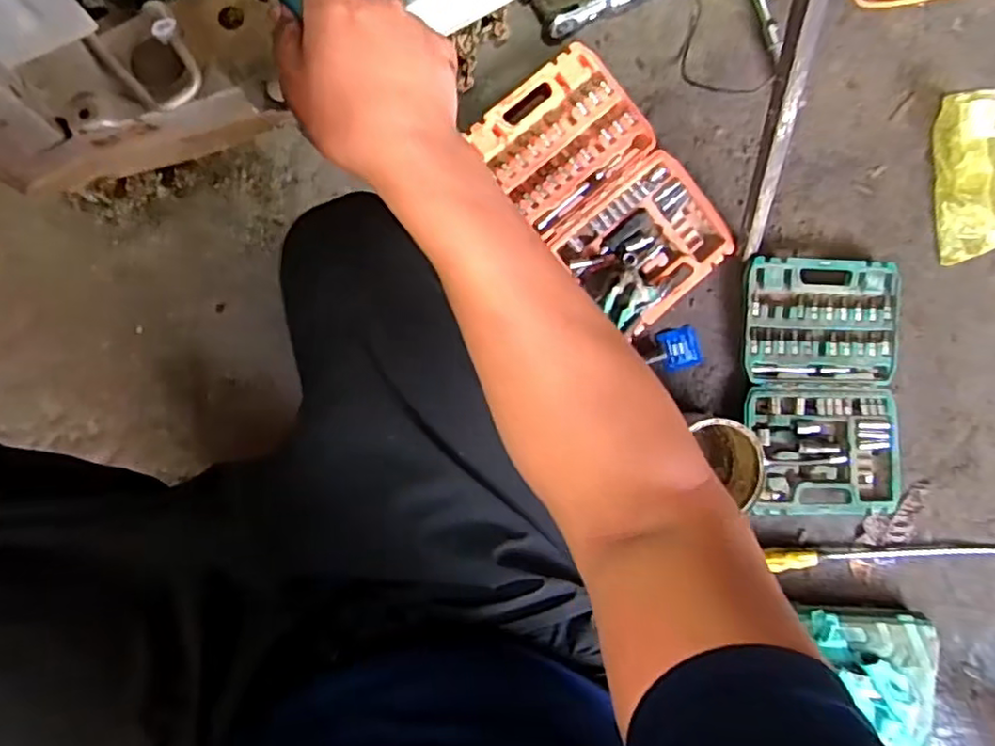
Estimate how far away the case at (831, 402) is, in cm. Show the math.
Edges: (819, 258), (822, 516)
Actual size ≈ 39.9 cm
Size in the image = √((822 - 819)² + (516 - 258)²) = 258 px
Focal length ≈ 660 px
Distance from the camera = focal length · actual size / size in the image = 660 · 39.9 / 258 = 102.1 cm
